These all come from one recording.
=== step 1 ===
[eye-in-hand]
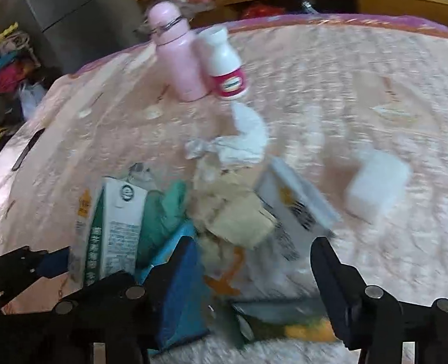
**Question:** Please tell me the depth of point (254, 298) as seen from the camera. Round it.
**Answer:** 16cm or so.

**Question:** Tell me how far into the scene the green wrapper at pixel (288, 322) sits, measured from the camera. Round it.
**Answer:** The green wrapper at pixel (288, 322) sits about 13cm away.

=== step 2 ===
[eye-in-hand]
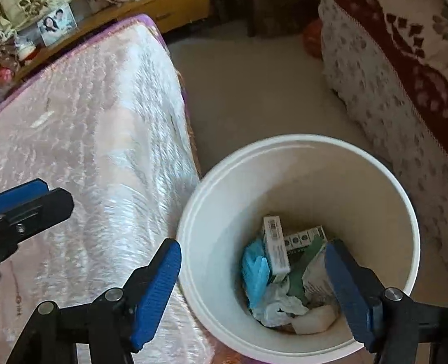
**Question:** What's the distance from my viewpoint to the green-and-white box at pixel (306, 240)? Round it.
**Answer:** Looks like 44cm.

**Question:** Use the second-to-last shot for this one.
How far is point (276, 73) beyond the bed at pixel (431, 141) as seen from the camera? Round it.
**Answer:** Point (276, 73) is farther by 17cm.

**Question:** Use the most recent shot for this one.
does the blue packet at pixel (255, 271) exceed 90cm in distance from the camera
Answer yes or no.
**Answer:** no

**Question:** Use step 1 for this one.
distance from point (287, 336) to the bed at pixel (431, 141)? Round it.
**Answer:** Somewhere around 25cm.

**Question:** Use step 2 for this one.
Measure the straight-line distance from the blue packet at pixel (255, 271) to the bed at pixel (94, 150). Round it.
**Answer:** 29cm or so.

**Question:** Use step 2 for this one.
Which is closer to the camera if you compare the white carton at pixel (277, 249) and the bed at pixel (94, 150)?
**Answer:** The bed is the nearer one.

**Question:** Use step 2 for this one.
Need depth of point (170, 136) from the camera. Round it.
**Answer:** Somewhere near 46cm.

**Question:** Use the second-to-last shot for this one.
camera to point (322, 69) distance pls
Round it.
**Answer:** Close to 35cm.

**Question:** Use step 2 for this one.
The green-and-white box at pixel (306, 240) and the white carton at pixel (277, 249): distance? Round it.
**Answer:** About 8cm, straight-line.

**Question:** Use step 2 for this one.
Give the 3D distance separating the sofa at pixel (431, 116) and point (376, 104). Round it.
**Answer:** Around 25cm.

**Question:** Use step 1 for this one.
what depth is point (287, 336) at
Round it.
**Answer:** Its depth is about 13cm.

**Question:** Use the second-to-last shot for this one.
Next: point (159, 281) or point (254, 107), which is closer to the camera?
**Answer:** The closer one is point (159, 281).

